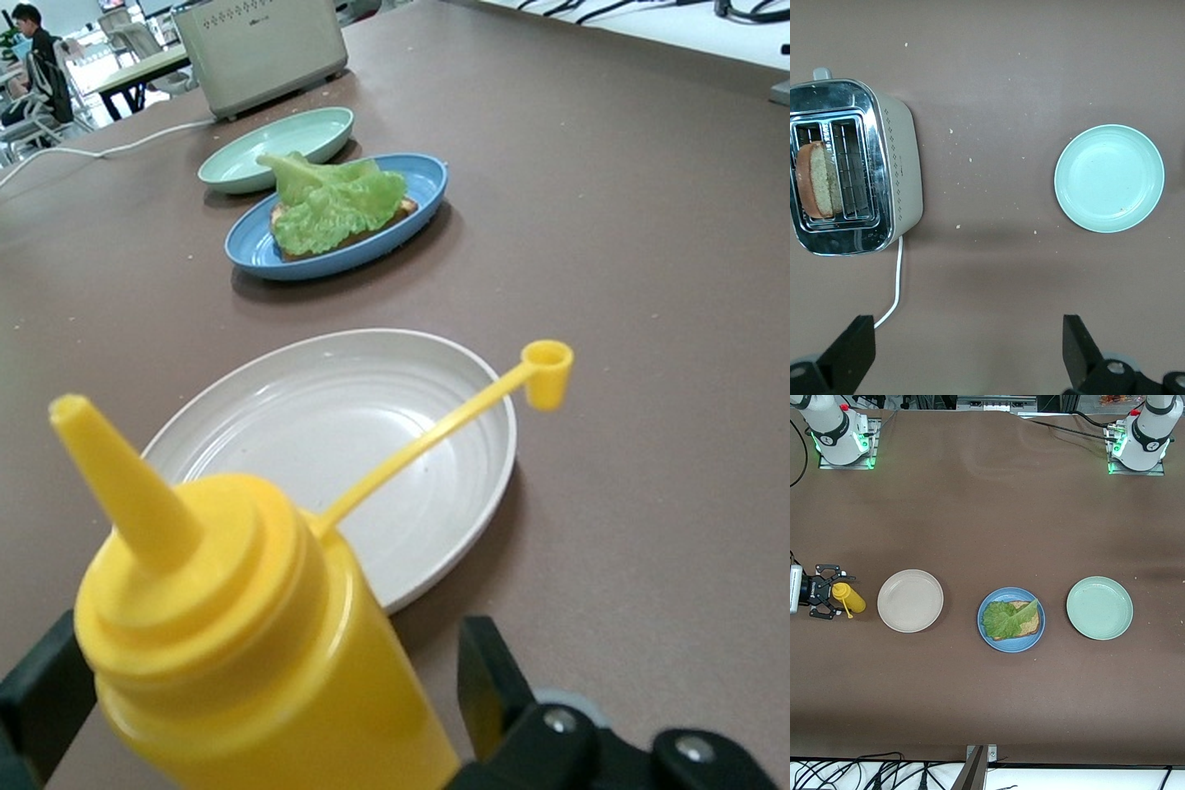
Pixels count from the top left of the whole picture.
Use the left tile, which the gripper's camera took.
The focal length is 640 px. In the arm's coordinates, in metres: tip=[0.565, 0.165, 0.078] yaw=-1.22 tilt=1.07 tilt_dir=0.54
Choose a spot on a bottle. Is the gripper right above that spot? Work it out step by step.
Bottle: pixel (258, 642)
Spot straight below the gripper: (376, 762)
Offset right in the image: about 0.023 m (as if seen from straight overhead; perspective puts the point's pixel left of the landing spot)
Offset up in the image: about -0.046 m (as if seen from straight overhead; perspective puts the point's pixel above the landing spot)
Image right, in the arm's axes = (cos(yaw), sin(yaw)) = (cos(-1.22), sin(-1.22)) = (0.344, -0.939)
Image up, in the arm's axes = (-sin(yaw), cos(yaw)) = (0.939, 0.344)
Move = offset right * image right + offset up * image up = 0.023 * (0.344, -0.939) + (-0.046) * (0.939, 0.344) = (-0.035, -0.037) m
New position = tip + move = (0.565, 0.165) + (-0.035, -0.037) = (0.530, 0.128) m
Length of the move = sqrt((-0.035)^2 + (-0.037)^2) = 0.051 m
Lined up (within 0.02 m)? 0.051 >= 0.02, so no
